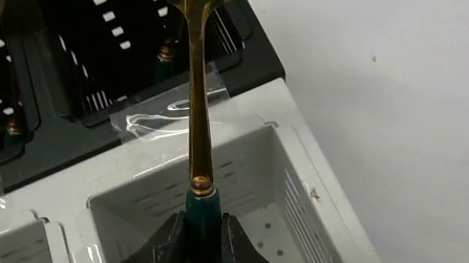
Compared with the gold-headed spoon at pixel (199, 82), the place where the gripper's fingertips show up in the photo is lower.
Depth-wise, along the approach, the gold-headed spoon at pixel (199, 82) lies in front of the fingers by 2.3 centimeters.
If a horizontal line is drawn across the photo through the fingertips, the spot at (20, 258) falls below it.
